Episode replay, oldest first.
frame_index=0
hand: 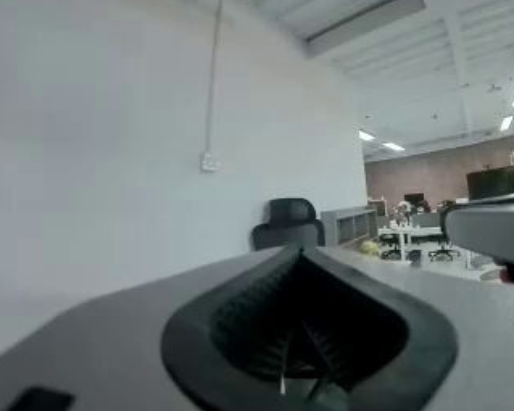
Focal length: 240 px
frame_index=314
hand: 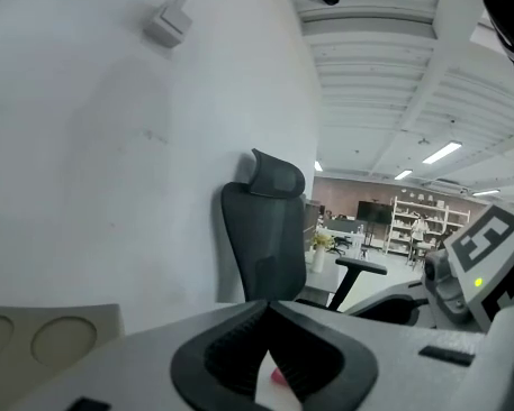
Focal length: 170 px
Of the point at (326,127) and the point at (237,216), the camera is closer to the point at (237,216).
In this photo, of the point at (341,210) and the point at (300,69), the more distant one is the point at (341,210).
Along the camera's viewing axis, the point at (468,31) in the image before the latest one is 1.39 m out.
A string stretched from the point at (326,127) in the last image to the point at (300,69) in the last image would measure 2.51 m.
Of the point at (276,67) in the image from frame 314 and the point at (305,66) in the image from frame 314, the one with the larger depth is the point at (305,66) in the image from frame 314.
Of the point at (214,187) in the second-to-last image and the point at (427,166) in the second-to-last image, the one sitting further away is the point at (427,166) in the second-to-last image.
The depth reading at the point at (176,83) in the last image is 0.35 m.
